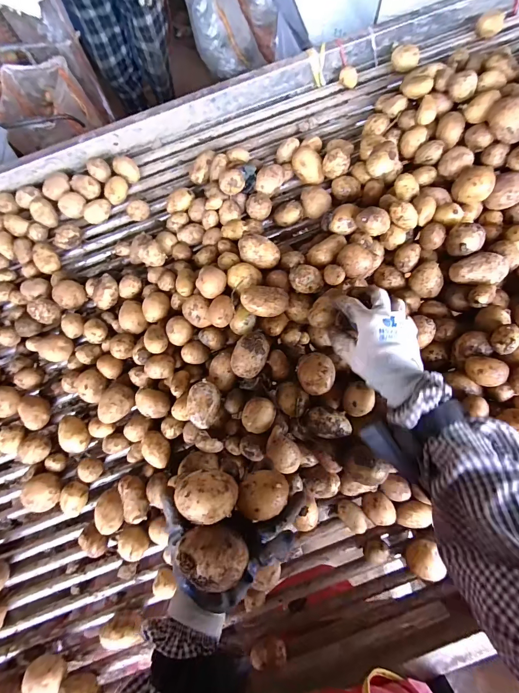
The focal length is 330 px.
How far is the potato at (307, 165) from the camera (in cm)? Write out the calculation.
Edge pixels: (307, 145), (307, 184)
Real size ≈ 7.2 cm
Size in pixels = 184 - 145 = 39 px
Distance = focal length · real size / size in pixels = 330 · 7.2 / 39 = 60.9 cm
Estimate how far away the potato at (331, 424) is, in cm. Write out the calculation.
Edge pixels: (306, 418), (352, 431)
Real size ≈ 6.6 cm
Size in pixels = √((352 - 306)² + (431 - 418)²) = 48 px
Distance = focal length · real size / size in pixels = 330 · 6.6 / 48 = 45.4 cm
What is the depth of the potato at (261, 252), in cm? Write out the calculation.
Edge pixels: (238, 252), (280, 252)
Real size ≈ 6.7 cm
Size in pixels = 280 - 238 = 42 px
Distance = focal length · real size / size in pixels = 330 · 6.7 / 42 = 52.6 cm
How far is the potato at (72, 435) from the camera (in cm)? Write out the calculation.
Edge pixels: (74, 416), (74, 454)
Real size ≈ 6.2 cm
Size in pixels = 454 - 416 = 38 px
Distance = focal length · real size / size in pixels = 330 · 6.2 / 38 = 53.8 cm
